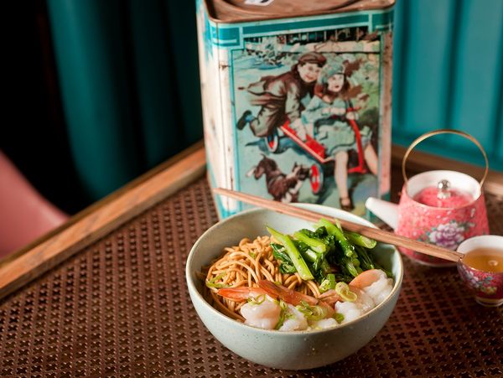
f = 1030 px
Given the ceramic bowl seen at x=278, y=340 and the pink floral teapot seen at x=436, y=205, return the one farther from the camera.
the pink floral teapot

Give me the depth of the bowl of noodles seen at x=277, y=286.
0.867 metres

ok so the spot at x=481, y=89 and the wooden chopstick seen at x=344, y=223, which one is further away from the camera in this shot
the spot at x=481, y=89

